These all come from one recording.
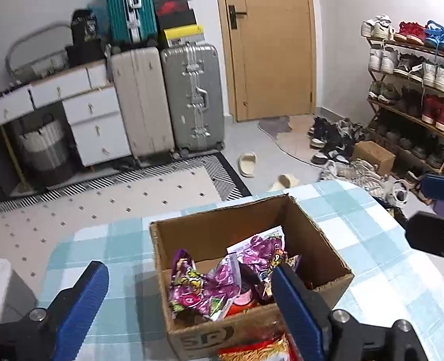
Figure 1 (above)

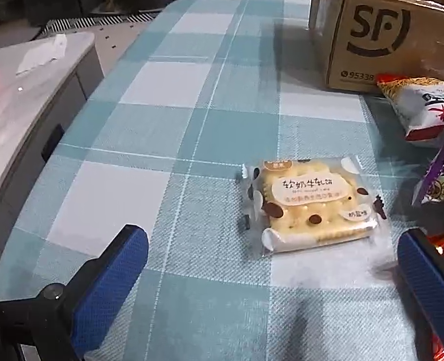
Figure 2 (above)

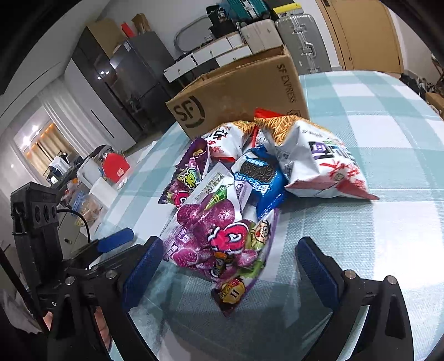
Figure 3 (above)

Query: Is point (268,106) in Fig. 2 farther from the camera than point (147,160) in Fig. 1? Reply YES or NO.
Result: NO
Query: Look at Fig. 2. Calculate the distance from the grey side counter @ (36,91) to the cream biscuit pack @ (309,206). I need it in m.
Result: 0.59 m
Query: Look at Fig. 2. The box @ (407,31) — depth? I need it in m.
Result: 0.22 m
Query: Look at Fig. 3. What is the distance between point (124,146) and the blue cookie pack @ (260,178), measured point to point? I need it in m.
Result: 3.79 m
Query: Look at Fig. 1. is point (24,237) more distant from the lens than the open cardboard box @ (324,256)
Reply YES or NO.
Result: YES
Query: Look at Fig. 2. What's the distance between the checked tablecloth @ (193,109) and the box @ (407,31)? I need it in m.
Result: 0.23 m
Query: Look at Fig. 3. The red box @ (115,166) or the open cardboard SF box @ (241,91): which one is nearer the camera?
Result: the open cardboard SF box
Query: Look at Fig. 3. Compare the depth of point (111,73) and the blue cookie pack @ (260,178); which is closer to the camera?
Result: the blue cookie pack @ (260,178)
